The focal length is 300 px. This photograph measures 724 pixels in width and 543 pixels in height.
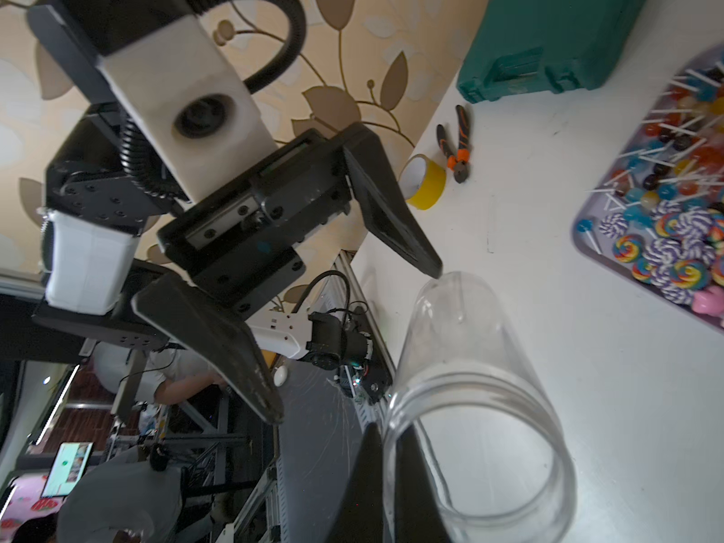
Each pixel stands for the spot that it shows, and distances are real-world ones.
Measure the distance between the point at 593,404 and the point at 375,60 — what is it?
669 mm

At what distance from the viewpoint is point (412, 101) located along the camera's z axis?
694 millimetres

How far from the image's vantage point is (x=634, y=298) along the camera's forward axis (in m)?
0.278

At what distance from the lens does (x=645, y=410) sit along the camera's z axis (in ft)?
0.840

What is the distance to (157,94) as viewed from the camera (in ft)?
0.379

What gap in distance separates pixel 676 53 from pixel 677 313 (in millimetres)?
255

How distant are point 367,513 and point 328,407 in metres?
0.685

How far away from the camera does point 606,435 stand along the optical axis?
0.902ft

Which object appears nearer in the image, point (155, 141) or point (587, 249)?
point (155, 141)

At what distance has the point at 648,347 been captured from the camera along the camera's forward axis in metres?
0.263

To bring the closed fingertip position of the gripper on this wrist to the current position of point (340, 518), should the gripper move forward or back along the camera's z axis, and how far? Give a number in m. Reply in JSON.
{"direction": "back", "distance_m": 0.032}

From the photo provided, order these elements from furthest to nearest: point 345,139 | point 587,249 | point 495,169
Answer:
1. point 495,169
2. point 587,249
3. point 345,139

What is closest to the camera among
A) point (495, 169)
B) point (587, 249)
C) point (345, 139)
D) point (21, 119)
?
point (345, 139)

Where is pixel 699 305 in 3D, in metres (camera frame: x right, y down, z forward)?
(0.277, 0.026, 0.232)

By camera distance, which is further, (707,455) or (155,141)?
(707,455)

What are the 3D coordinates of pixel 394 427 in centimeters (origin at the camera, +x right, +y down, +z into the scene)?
(0.9, 4.0, 8.4)

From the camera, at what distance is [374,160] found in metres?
0.177

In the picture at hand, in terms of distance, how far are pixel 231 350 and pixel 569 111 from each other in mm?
466

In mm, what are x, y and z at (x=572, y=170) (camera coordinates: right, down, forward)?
(260, -116, 357)

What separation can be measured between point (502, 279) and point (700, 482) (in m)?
0.242

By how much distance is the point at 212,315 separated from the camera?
0.166 m

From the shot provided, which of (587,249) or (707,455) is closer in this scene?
(707,455)

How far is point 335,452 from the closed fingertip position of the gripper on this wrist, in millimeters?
617

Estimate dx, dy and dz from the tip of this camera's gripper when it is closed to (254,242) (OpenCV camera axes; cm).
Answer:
(-7.3, -6.6, 9.8)

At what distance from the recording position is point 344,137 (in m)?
0.179

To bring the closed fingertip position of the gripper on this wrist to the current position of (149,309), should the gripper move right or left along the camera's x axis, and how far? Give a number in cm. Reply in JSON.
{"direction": "left", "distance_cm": 10.8}

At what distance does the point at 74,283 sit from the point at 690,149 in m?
0.590
